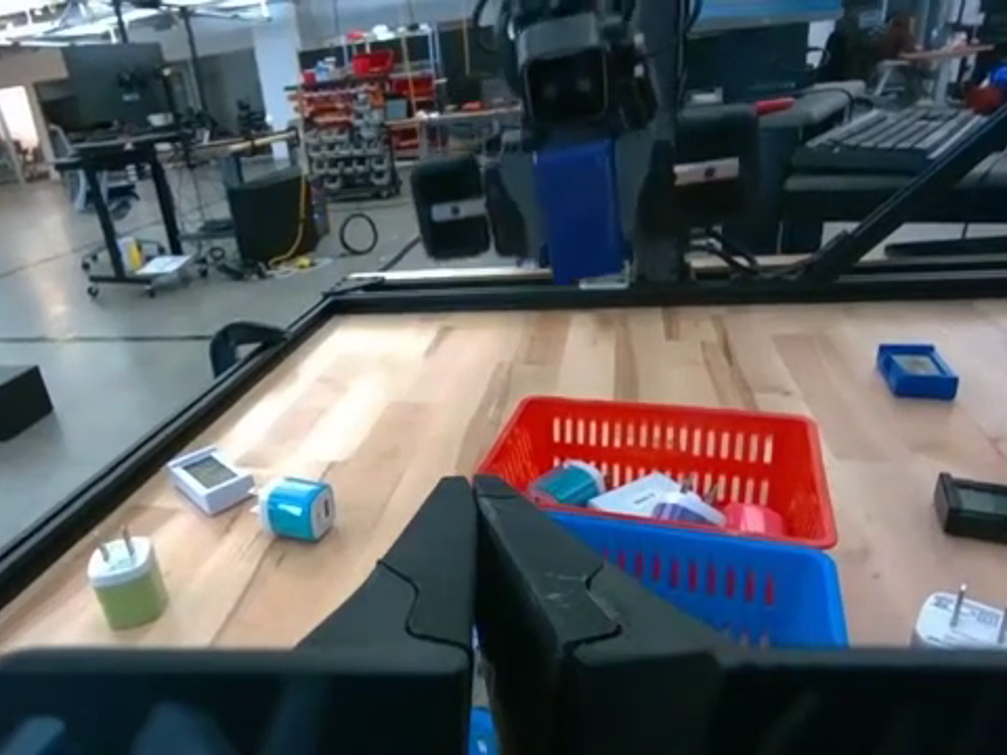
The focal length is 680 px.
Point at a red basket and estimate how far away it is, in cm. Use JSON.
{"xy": [750, 454], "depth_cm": 36.0}
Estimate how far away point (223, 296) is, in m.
3.994
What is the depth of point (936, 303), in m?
0.610
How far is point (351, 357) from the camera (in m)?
0.656
